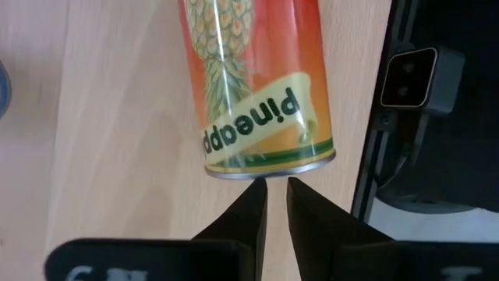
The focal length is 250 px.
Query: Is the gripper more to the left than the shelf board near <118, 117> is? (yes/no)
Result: no
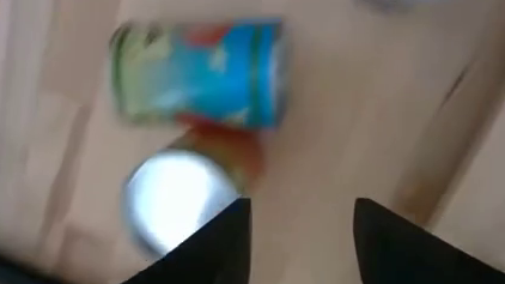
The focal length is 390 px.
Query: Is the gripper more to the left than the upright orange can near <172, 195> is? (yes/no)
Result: no
